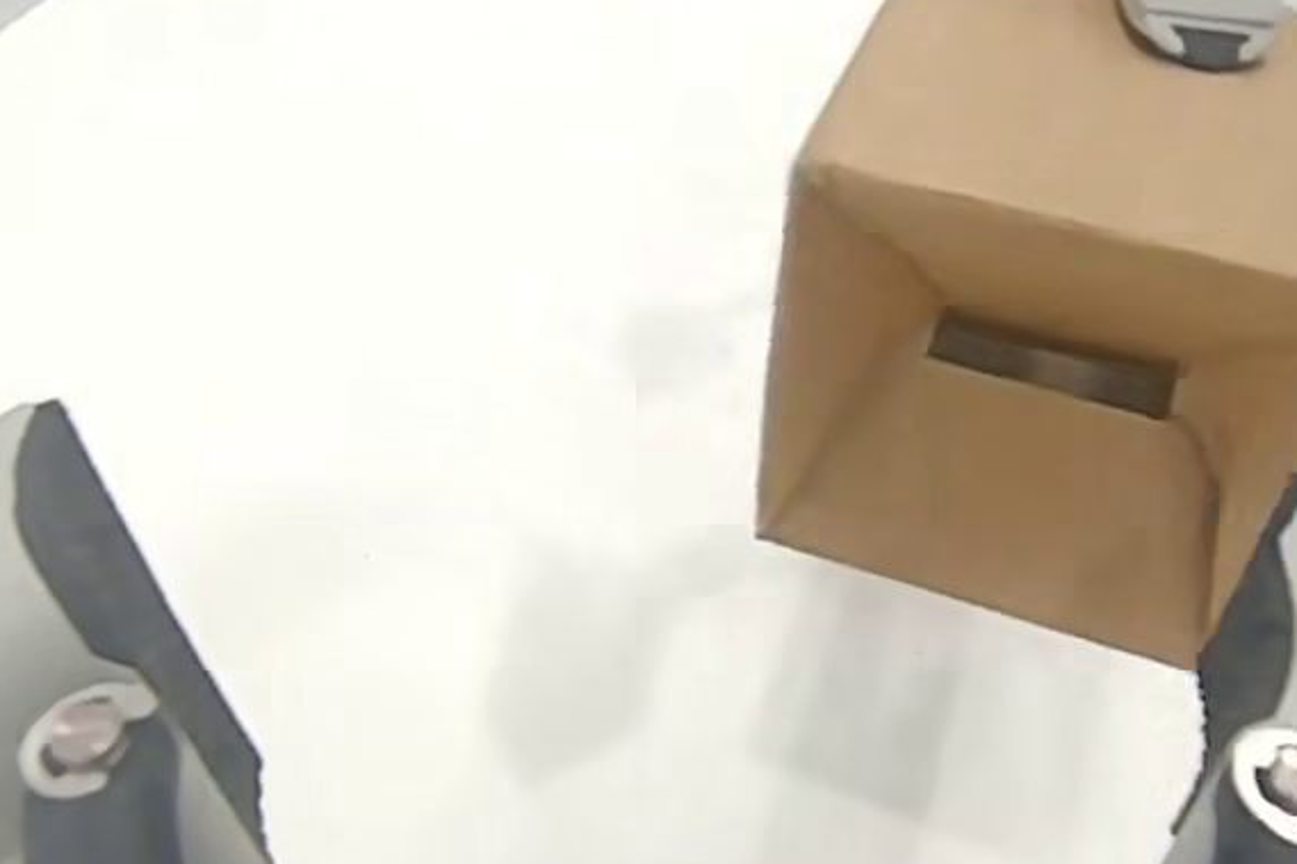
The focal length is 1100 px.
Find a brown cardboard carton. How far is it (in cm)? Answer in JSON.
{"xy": [1090, 292], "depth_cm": 14.6}
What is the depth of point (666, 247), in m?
0.412
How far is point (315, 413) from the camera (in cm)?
33.5
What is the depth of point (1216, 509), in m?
0.164
